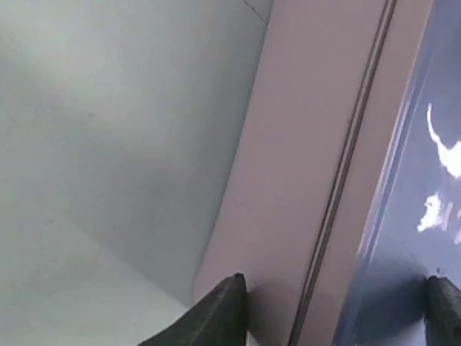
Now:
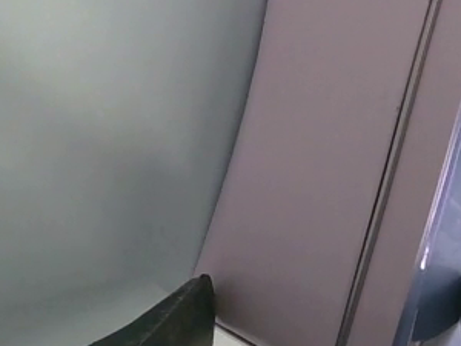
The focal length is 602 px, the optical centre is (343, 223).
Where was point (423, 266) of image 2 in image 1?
moved
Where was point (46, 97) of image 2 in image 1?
[116, 188]
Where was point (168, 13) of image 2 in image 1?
[208, 110]
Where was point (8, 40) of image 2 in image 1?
[85, 151]
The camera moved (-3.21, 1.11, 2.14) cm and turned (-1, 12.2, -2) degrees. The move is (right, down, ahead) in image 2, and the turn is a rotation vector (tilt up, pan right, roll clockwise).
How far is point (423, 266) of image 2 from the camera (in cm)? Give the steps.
Same point in image 1: it moved, so can't triangulate
Depth ≈ 12.7 cm
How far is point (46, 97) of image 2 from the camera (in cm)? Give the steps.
Same point in image 1: (116, 188)
Lens distortion: small
With the camera's turn undone = (116, 188) rotated by (1, -12.2, 2) degrees = (-44, 162)
Disparity in x = -44 - 46 = -90 px
Pixels from centre = -44 - 343 = -387 px
Depth = (focal length * move right - pixels from centre * move ahead) / disparity = (602 * (-3.21) - (-387) * 2.14) / (-90) = (-1932.42 - (-828.18)) / (-90) = -1104.24 / (-90) = 12.3 cm
